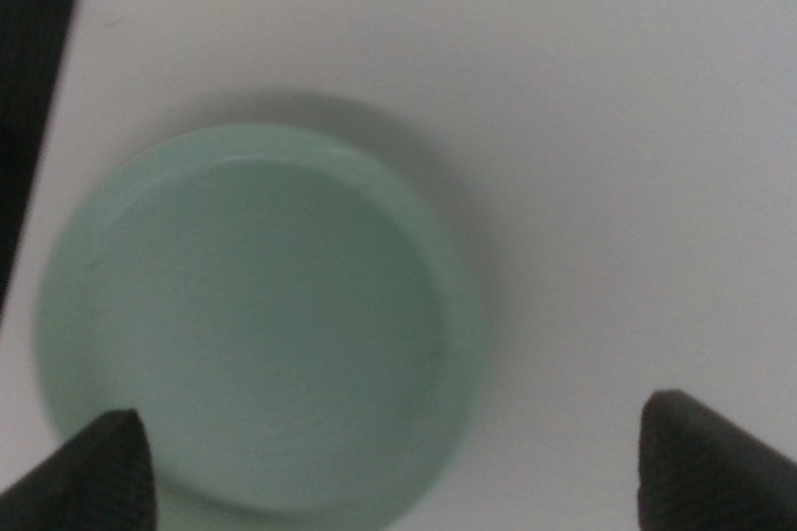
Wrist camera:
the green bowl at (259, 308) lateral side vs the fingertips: left
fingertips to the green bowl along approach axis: 21.6 centimetres
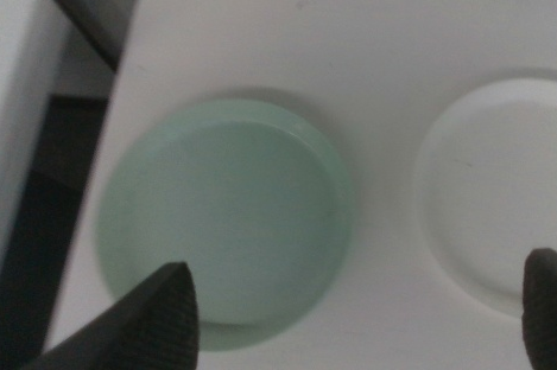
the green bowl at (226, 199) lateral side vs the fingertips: left
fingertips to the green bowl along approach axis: 26.9 centimetres
